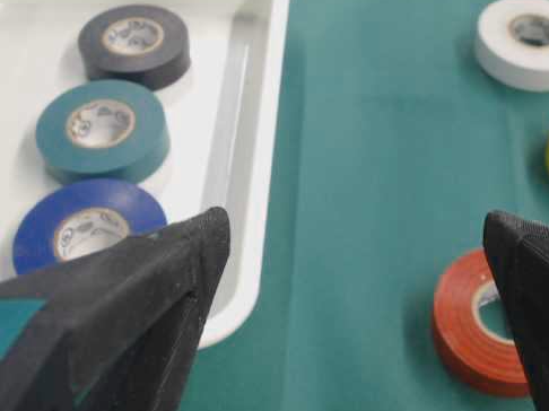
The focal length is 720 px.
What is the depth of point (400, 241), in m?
0.389
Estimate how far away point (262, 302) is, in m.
0.362
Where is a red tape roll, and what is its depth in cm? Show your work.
Position in the image: (475, 328)
Edges: (448, 266), (491, 394)
Apparent size = sqrt((491 - 448)**2 + (394 - 266)**2) = 135 px
Real size ~ 6.4 cm
Distance from the camera = focal length * real size / apparent size = 720 * 6.4 / 135 = 34.1 cm
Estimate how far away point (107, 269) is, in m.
0.113
